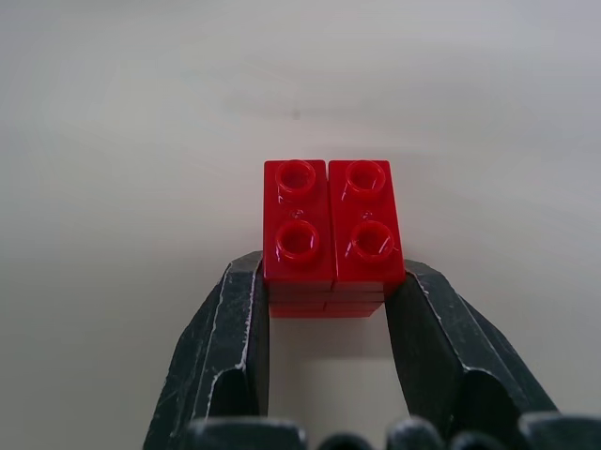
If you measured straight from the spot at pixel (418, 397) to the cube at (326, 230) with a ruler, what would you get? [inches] Estimated: 1.5in.
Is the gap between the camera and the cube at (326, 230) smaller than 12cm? Yep
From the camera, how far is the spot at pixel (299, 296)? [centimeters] Close to 8.5cm.
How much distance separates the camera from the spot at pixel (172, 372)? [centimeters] Close to 5.9cm.
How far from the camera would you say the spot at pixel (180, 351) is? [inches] Looks like 2.4in.
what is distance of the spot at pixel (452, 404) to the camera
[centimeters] Estimated at 6.2cm.
